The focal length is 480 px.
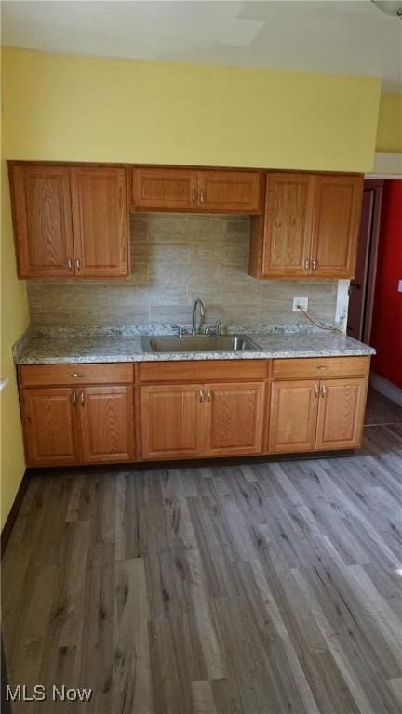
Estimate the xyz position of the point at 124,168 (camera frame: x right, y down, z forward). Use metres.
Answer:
(-0.47, -1.15, 2.93)

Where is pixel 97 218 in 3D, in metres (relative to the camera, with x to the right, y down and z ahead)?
(-0.65, -0.86, 2.99)

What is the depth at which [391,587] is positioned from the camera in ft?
7.39

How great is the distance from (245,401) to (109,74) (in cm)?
215

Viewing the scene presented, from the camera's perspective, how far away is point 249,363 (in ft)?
10.3

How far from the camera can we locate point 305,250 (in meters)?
3.25

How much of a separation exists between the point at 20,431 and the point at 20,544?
712 millimetres

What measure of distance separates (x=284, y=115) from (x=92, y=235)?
1.41 metres

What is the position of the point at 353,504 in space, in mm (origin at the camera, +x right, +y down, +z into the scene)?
(937, 908, 2947)

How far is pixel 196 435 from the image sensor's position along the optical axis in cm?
322

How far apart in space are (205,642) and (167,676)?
21 centimetres

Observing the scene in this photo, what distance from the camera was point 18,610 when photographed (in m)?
2.09

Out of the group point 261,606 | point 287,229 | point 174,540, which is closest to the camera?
point 261,606

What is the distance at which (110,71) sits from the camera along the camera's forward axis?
2770 mm

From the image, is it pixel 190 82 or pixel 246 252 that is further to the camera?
pixel 246 252

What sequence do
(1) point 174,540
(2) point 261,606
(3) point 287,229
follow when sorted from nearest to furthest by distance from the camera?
1. (2) point 261,606
2. (1) point 174,540
3. (3) point 287,229

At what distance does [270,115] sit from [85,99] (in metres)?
1.12

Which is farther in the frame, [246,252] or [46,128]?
[246,252]

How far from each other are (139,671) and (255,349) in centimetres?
200

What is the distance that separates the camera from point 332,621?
6.75 feet

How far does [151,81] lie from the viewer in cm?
281

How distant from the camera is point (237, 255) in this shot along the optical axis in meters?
3.52

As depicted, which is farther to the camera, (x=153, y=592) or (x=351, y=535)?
(x=351, y=535)
